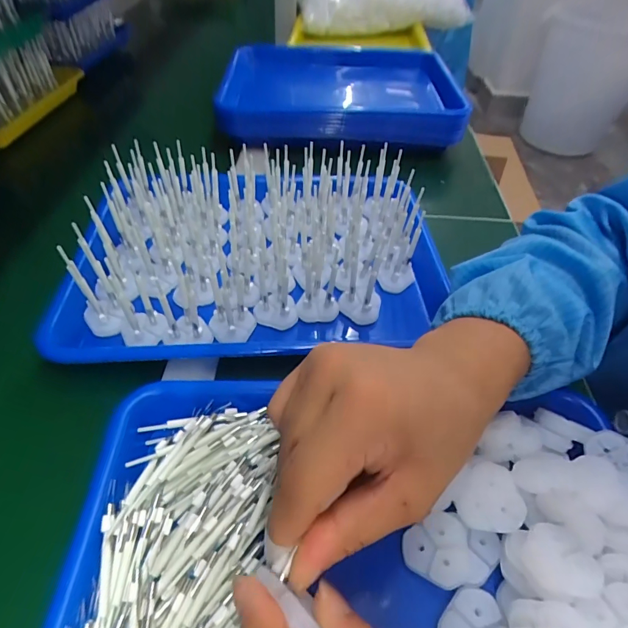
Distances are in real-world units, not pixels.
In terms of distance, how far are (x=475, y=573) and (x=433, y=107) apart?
0.72m

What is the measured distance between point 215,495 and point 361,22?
3.222 feet

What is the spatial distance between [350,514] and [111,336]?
0.25 metres

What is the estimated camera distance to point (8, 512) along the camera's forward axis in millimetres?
645

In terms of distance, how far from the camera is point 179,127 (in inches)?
38.92

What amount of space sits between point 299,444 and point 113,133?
79.5cm

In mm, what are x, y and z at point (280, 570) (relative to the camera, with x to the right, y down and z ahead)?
(-14, 107, 173)

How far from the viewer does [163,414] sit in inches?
11.06

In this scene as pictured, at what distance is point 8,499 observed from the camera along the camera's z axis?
2.127 ft

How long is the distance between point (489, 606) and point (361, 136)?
50.4cm

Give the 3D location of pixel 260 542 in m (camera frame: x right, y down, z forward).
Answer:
(-0.031, 0.132, 0.239)

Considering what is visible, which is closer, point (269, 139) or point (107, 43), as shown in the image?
point (269, 139)

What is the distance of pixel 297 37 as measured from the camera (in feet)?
2.75

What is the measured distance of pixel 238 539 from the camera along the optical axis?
0.23 m

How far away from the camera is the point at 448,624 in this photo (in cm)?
21.8

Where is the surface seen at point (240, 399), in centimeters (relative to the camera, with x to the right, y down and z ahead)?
(-5.2, 6.0, 29.1)

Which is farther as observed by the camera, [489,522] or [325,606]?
[489,522]

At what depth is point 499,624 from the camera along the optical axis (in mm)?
217

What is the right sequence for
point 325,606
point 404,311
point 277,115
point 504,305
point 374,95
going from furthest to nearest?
1. point 374,95
2. point 277,115
3. point 404,311
4. point 504,305
5. point 325,606

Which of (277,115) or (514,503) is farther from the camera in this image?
(277,115)

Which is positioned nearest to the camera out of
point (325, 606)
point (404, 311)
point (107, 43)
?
point (325, 606)

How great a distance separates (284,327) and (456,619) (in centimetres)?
22.4

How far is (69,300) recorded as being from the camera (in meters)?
0.35
